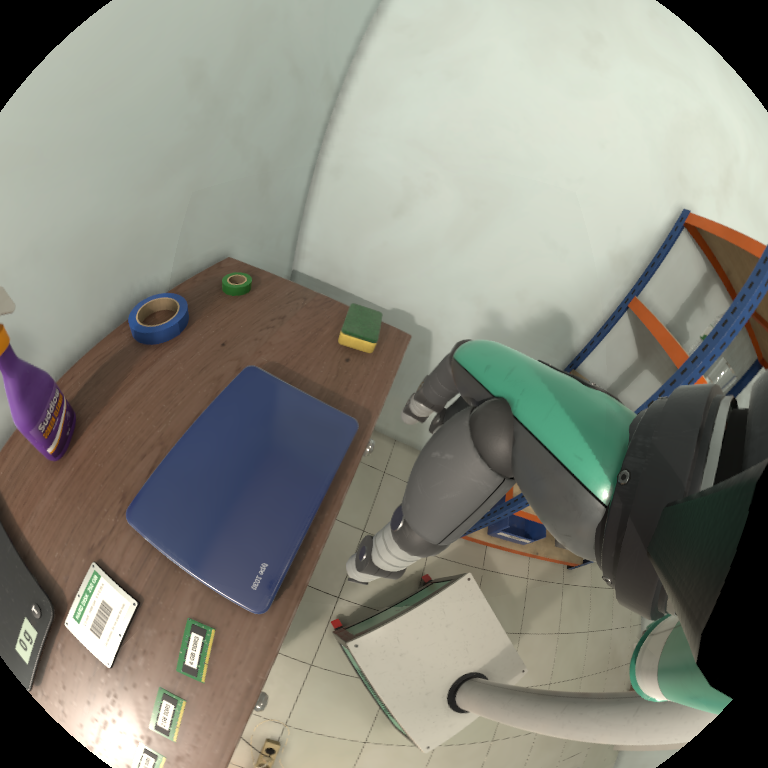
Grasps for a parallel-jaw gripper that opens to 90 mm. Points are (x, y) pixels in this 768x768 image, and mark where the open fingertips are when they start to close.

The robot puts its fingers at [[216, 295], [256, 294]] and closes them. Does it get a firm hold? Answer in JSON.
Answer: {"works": false, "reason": "slips"}

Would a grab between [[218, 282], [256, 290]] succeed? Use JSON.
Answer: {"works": true}

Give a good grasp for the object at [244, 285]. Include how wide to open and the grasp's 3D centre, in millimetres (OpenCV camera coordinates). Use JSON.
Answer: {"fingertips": [[217, 287], [255, 285]], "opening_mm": 80, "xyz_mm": [-295, -196, 493]}

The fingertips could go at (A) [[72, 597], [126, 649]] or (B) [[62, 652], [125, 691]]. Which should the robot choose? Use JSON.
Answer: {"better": "A", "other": "misses"}

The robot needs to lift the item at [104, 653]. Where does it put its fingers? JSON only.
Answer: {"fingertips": [[72, 595], [132, 637]]}

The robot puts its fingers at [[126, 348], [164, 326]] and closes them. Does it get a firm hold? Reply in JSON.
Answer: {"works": true}

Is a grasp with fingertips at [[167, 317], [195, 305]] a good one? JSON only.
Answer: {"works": true}

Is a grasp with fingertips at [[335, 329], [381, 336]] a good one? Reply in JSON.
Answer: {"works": true}

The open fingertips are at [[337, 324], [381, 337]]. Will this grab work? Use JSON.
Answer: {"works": true}

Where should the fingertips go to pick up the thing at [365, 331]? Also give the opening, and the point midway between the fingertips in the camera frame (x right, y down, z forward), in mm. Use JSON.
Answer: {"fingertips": [[338, 323], [381, 337]], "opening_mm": 86, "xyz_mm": [-44, -99, 516]}

